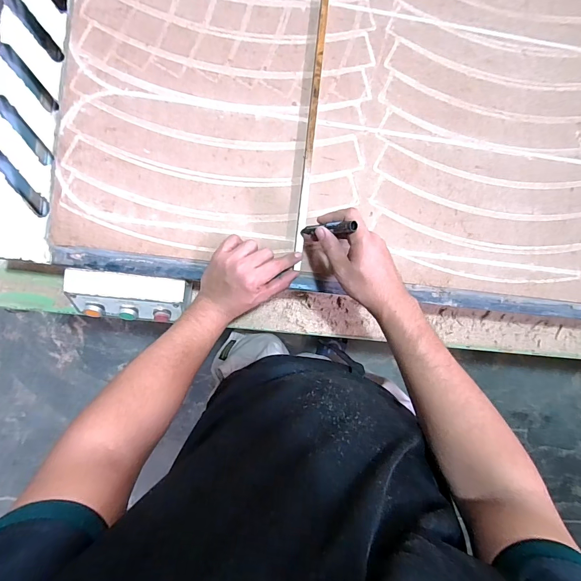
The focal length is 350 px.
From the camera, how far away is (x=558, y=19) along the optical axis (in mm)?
602

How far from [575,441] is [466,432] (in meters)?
1.675

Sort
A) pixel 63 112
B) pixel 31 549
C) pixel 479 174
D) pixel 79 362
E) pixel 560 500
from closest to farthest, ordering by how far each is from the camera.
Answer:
1. pixel 31 549
2. pixel 63 112
3. pixel 479 174
4. pixel 79 362
5. pixel 560 500

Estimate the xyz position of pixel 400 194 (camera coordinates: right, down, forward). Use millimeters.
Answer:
(183, -160, 577)

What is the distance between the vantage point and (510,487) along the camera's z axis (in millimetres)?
344

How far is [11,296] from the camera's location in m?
0.643

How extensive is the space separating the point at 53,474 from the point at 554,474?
1.973 m

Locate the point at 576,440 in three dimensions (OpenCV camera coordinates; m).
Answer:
(1.274, 0.668, 1.545)

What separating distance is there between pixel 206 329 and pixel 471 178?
1.651 feet

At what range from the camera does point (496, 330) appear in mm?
737

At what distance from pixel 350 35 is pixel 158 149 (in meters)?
0.362

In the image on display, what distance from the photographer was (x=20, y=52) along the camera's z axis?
0.531 metres

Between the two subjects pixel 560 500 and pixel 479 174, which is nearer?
pixel 479 174

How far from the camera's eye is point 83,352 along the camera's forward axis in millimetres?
1380

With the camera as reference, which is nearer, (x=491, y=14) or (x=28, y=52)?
(x=28, y=52)

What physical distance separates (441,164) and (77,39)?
60.9cm

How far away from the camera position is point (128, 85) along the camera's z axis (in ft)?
1.757

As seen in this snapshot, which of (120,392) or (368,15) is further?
(368,15)

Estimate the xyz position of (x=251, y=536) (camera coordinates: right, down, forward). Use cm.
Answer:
(-2.5, 16.0, 22.5)

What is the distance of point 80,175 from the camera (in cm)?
53.0

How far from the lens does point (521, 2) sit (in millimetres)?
599

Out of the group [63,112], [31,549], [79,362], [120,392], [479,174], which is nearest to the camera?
[31,549]

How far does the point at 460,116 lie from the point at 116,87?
1.839 feet
